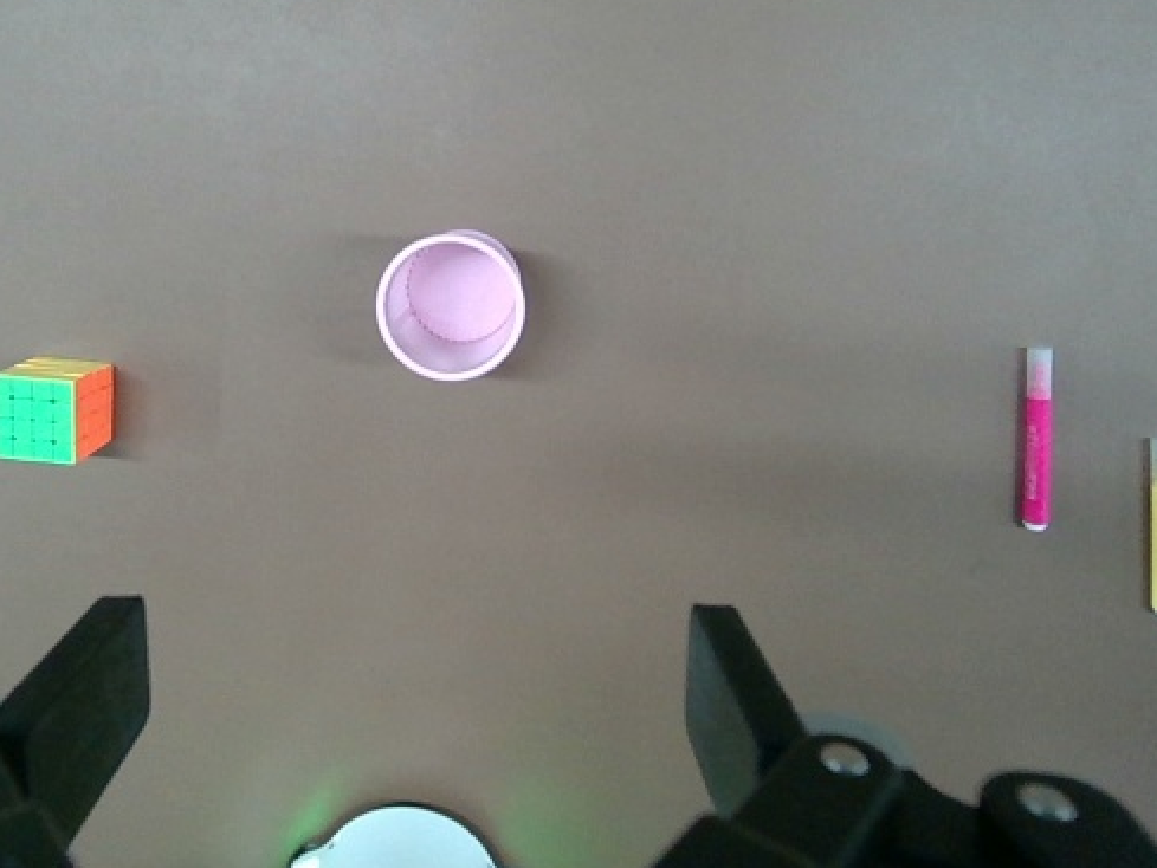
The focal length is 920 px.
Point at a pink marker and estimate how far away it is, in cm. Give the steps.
Location: (1039, 358)
Edges: (1034, 528), (1039, 348)
Span in the image = √((1039 - 1034)² + (528 - 348)²) = 180 px
Physical span ≈ 12.8 cm
Depth = focal length · physical span / span in the image = 920 · 12.8 / 180 = 65.4 cm
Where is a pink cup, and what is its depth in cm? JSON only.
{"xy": [450, 306], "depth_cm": 64.7}
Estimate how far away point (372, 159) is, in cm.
64.1
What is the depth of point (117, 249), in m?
0.662
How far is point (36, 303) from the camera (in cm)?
67.2
